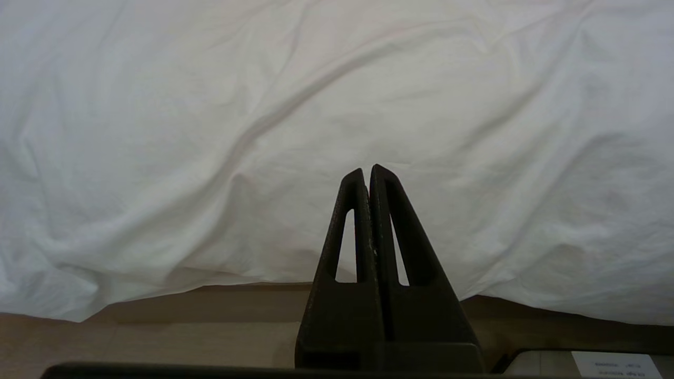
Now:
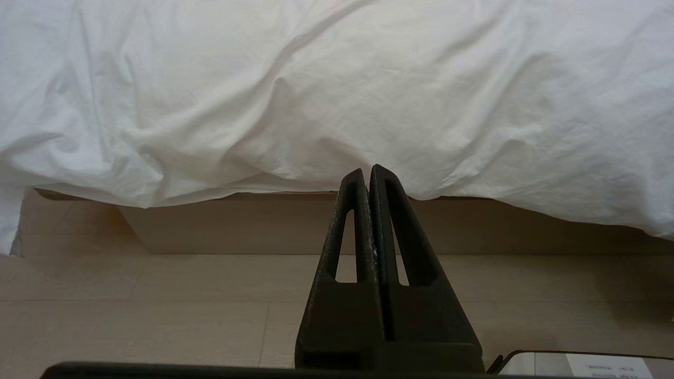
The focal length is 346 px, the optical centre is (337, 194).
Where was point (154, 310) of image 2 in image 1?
out of view
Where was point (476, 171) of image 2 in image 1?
[511, 276]
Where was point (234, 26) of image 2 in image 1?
[174, 100]
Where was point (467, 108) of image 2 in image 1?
[502, 205]
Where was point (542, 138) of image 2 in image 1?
[607, 244]
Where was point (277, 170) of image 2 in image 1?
[248, 273]
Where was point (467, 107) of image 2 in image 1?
[503, 203]
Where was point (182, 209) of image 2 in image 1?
hidden
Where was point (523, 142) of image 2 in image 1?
[581, 249]
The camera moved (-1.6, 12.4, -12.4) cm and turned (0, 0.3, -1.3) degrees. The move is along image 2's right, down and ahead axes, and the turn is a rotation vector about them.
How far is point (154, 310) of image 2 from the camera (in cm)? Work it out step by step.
Match in image 1: out of view, so can't triangulate
Depth by eye: about 78.5 cm
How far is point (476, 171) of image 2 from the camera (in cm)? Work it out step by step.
Match in image 1: (511, 276)
Lens distortion: small
Corrected for the turn = (511, 276) rotated by (0, -0.3, 1.3) degrees = (507, 280)
Shift in y = 280 - 171 = 109 px
Pixels from centre = 280 - 194 = 86 px
Depth = (focal length * move down - pixels from centre * move ahead) / shift = (346 * 12.4 - 86 * (-12.4)) / 109 = (4290.4 - (-1066.4)) / 109 = 5356.8 / 109 = 49.1 cm
